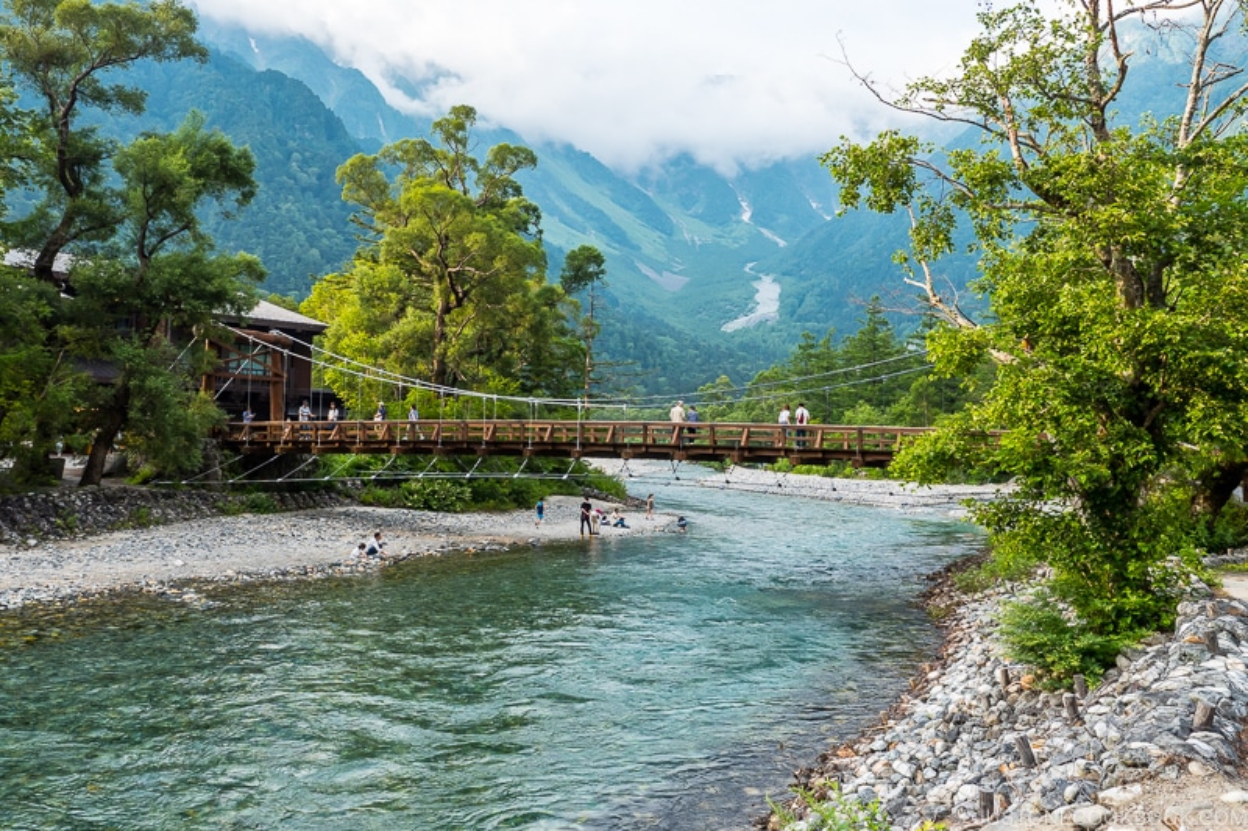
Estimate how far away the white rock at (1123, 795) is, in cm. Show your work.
Edge pixels: (1097, 798), (1143, 793)
Real span ≈ 33.4 cm
Apparent span = sqrt((1143 - 1097)^2 + (798 - 793)^2) = 46 px
Focal length ≈ 840 px
Depth = focal length * real span / apparent span = 840 * 33.4 / 46 = 609.9 cm
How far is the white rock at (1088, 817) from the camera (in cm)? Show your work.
Edge pixels: (1070, 816), (1110, 816)
Real span ≈ 27.9 cm
Apparent span = 1110 - 1070 = 40 px
Depth = focal length * real span / apparent span = 840 * 27.9 / 40 = 585.9 cm
